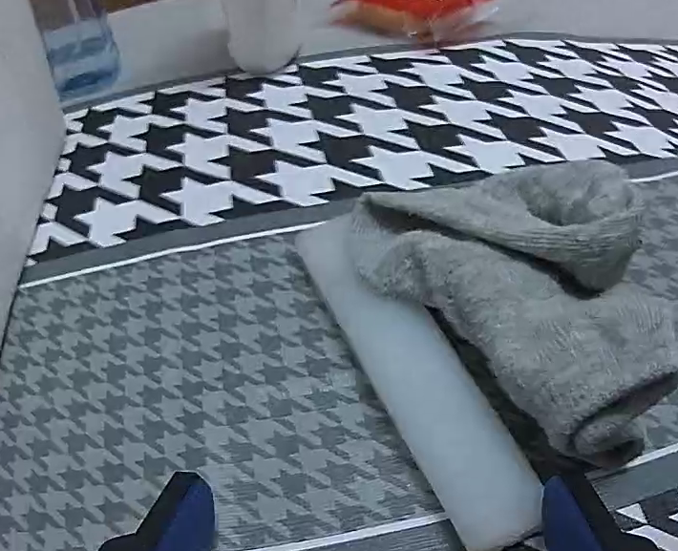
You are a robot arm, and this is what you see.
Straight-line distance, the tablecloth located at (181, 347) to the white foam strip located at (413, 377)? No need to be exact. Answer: 3 inches
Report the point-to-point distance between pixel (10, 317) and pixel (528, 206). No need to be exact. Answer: 7 inches
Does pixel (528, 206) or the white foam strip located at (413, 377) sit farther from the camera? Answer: Pixel (528, 206)
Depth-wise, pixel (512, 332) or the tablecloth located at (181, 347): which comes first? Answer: Pixel (512, 332)
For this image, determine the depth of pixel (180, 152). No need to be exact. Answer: 9 inches
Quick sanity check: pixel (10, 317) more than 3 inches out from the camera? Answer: Yes
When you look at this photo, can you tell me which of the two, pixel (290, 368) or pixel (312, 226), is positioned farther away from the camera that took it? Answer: Pixel (312, 226)
